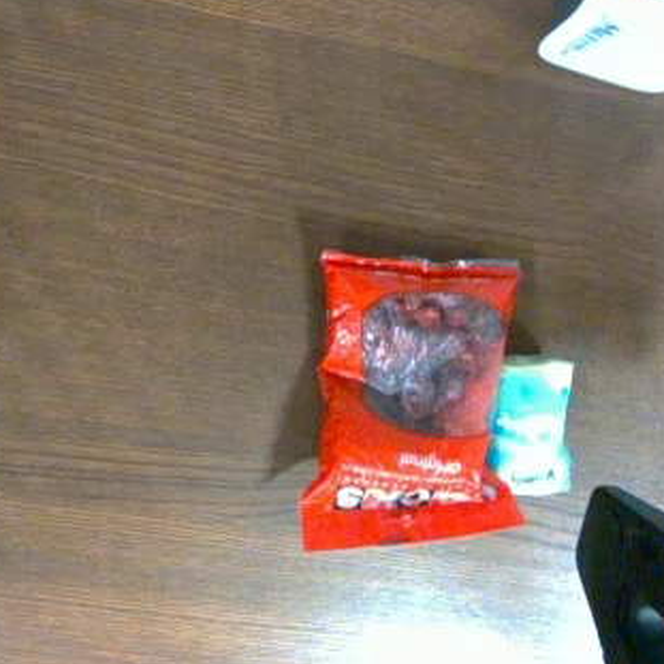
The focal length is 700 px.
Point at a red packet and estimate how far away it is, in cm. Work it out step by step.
Position in the image: (406, 487)
Edges: (412, 261), (412, 541)
Apparent size = 541 − 261 = 280 px
Physical size ≈ 15.0 cm
Distance = focal length × physical size ÷ apparent size = 700 × 15.0 ÷ 280 = 37.5 cm
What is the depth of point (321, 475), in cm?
37.3
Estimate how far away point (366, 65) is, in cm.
39.3
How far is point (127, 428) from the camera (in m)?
0.387
